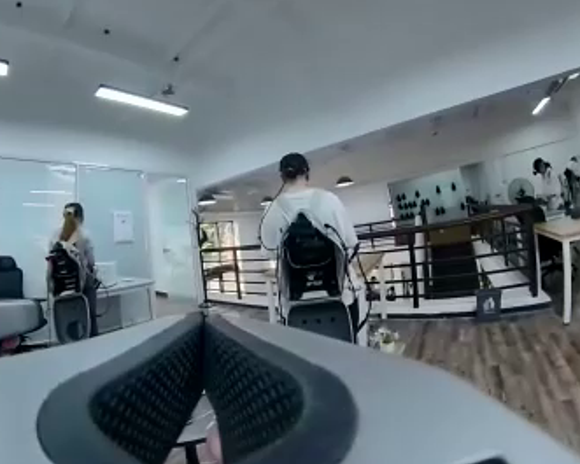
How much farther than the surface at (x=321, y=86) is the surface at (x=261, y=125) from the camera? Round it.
approximately 0.6 metres
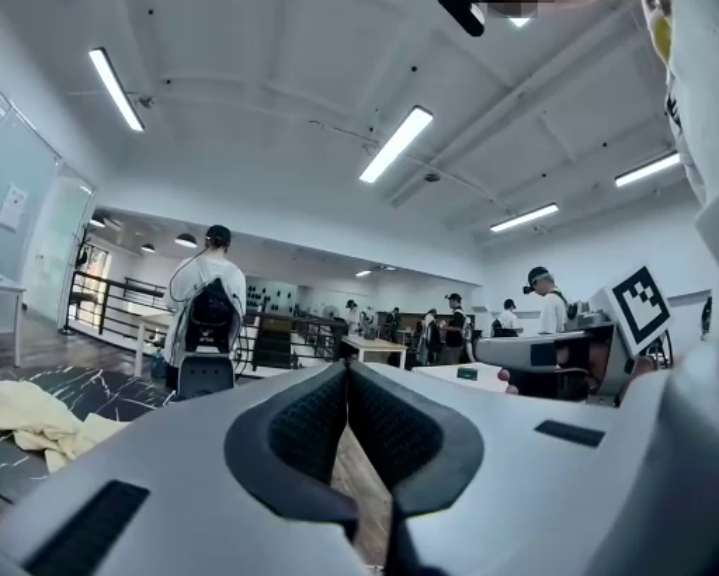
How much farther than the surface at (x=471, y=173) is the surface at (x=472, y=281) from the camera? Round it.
approximately 2.2 metres
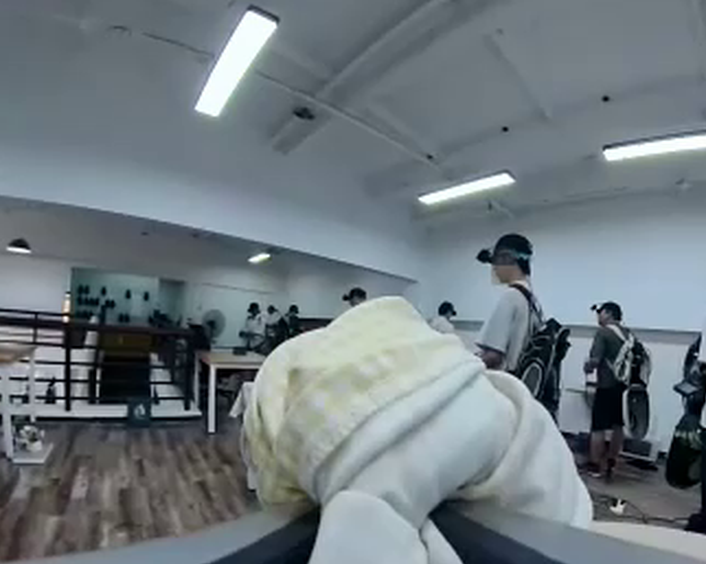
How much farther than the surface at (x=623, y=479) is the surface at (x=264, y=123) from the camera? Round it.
approximately 2.1 metres
